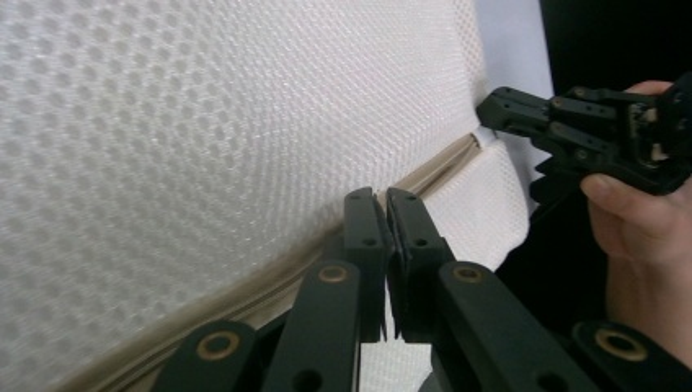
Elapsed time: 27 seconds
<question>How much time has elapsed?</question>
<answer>27 seconds have elapsed.</answer>
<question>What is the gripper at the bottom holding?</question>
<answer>Nothing that can be seen</answer>
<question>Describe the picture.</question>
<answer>A black gripper is in front of a white mesh-covered item with a beige zipper, while a hand at the right holds another black gripper.</answer>
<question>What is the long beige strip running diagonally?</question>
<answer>It looks like a zipper along the seam of the white mesh fabric.</answer>
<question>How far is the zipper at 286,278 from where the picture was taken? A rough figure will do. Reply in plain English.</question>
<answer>Somewhere near 10 centimeters.</answer>
